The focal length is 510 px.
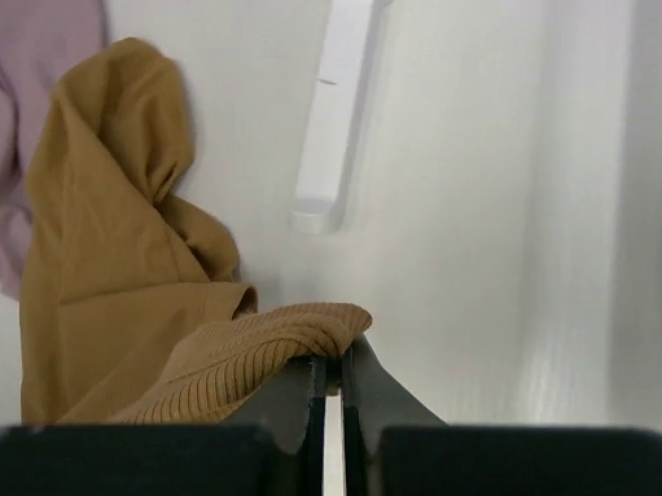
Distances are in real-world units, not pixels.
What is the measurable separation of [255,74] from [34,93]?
7.11 inches

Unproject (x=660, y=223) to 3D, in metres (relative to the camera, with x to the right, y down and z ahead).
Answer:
(0.181, -0.014, 0.274)

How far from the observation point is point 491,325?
0.292m

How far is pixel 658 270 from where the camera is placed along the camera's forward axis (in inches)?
10.63

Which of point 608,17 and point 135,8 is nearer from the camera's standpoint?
point 608,17

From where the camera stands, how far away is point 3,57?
0.410m

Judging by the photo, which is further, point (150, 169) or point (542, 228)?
point (150, 169)

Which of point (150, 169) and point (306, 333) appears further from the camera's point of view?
point (150, 169)

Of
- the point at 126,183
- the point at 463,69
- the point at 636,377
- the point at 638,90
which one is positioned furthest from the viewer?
the point at 126,183

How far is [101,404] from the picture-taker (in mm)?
302

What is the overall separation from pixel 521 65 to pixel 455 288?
0.467 feet

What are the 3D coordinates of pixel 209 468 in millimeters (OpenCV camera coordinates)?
(-8, 14, 32)

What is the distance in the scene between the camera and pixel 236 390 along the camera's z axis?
0.113 meters

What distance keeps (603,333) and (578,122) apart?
123 millimetres

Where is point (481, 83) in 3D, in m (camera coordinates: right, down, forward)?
(0.093, -0.102, 0.317)

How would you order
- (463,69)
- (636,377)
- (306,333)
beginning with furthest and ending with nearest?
(463,69) → (636,377) → (306,333)

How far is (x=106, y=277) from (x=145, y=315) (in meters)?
0.041

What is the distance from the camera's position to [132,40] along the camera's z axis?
392 mm

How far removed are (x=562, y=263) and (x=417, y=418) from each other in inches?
9.38

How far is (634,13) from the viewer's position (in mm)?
296

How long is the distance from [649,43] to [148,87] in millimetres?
330

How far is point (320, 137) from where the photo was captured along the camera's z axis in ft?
1.064

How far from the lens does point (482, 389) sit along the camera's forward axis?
287 mm
